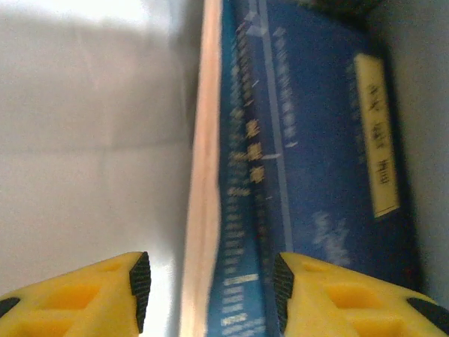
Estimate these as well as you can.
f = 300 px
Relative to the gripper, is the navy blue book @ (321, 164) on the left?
No

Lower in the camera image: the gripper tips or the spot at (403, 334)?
The spot at (403, 334)

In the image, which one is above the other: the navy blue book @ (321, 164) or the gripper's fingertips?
The navy blue book @ (321, 164)

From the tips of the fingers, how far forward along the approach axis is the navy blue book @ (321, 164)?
0.052 m

